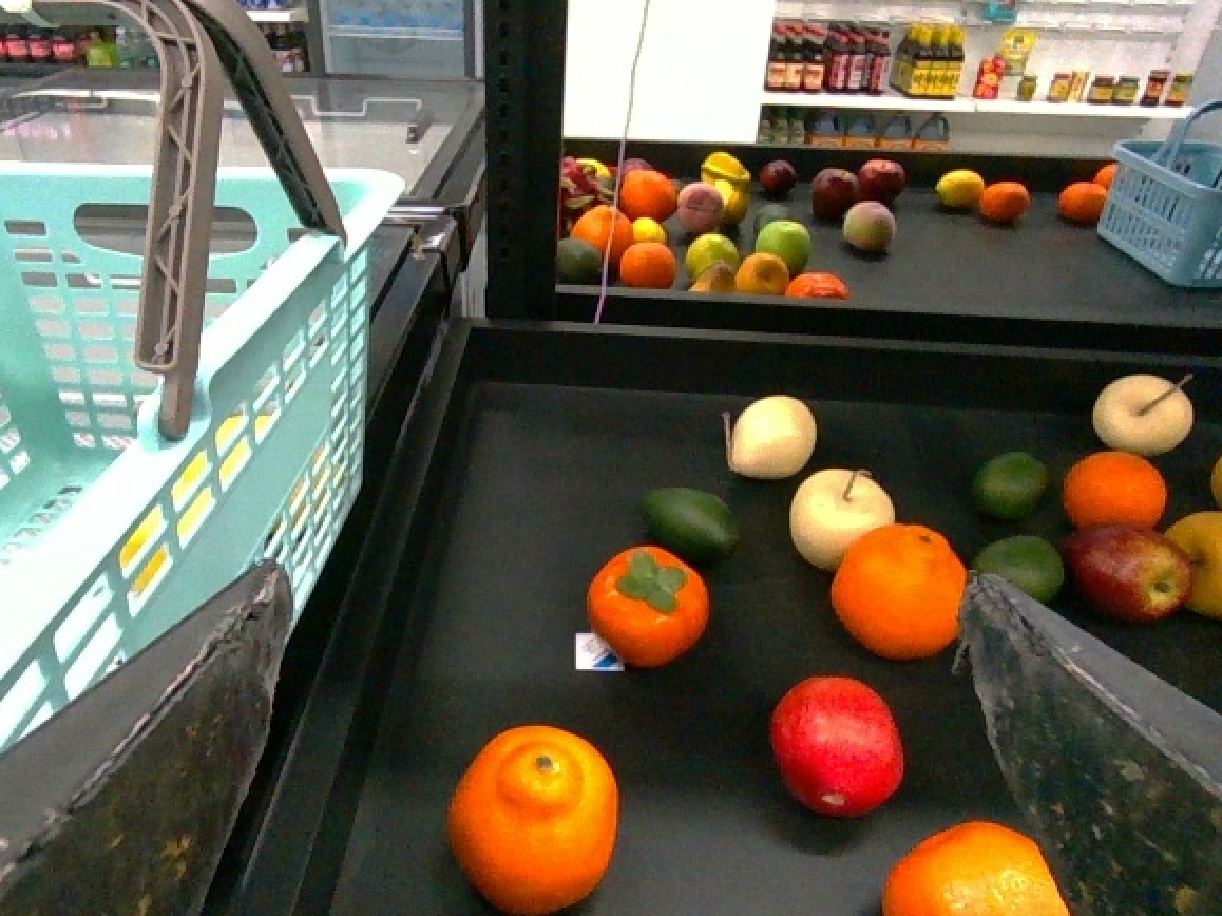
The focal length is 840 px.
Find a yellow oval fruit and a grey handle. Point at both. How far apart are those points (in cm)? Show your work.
Yellow oval fruit: pixel (1206, 564), depth ≈ 65.1 cm
Grey handle: pixel (184, 220), depth ≈ 22.9 cm
Difference across the image ≈ 63.5 cm
Depth difference = 65.1 - 22.9 = 42.2 cm
Total distance = √(difference across the image² + depth difference²) = √(63.5² + 42.2²) = 76.2 cm
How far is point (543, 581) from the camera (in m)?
0.692
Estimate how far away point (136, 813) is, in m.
0.070
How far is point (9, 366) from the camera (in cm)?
49.2
